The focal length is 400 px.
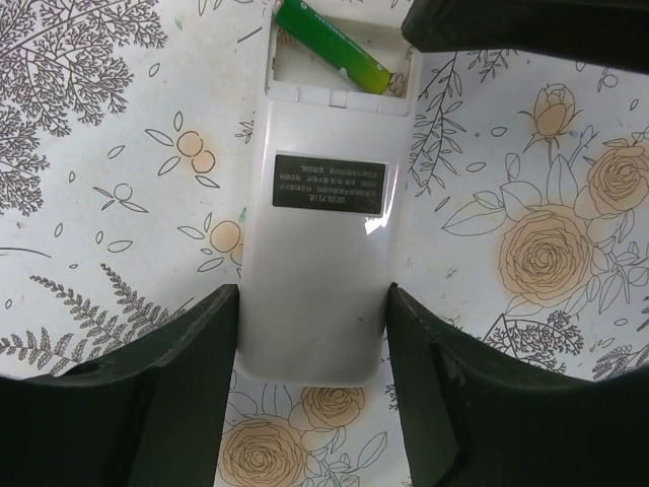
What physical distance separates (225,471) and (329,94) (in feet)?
0.527

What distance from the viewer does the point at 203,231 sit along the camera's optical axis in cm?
15.3

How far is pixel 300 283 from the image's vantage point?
137mm

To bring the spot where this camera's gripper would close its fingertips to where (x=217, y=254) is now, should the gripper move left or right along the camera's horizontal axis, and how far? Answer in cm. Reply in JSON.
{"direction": "left", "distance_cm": 3.7}

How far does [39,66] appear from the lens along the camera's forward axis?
14.0 centimetres

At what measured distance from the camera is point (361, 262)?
13.7cm

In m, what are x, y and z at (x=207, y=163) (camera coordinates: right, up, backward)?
(-0.041, 0.031, -0.148)

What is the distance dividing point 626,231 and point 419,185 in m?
0.088

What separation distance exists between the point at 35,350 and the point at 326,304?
0.121 meters

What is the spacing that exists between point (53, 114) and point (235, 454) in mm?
154

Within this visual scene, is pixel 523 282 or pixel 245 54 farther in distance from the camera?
pixel 523 282

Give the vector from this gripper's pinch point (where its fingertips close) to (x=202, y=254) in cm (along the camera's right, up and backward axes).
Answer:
(-4.3, 1.5, -0.5)

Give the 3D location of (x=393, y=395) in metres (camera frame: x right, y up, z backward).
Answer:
(0.033, -0.063, -0.169)

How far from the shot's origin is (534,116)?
15.0cm

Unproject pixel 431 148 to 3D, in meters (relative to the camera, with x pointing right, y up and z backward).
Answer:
(0.044, 0.037, -0.150)

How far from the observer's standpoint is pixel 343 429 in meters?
0.172

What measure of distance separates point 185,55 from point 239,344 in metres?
0.105

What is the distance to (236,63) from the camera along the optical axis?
14.2cm

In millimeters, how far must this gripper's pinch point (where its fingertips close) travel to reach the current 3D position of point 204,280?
44

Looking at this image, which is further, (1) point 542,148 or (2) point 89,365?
(1) point 542,148

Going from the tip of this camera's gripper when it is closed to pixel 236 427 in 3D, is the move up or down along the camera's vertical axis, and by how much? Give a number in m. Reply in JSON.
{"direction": "down", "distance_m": 0.059}

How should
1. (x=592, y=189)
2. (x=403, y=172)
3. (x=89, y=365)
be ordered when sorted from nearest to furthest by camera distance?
(x=89, y=365) < (x=403, y=172) < (x=592, y=189)

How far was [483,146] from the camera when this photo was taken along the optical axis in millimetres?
151

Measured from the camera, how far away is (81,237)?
15.2 centimetres

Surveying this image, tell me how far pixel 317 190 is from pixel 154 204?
0.065 m

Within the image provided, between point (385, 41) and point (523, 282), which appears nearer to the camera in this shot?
point (385, 41)

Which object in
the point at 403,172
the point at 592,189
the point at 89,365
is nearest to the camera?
the point at 89,365
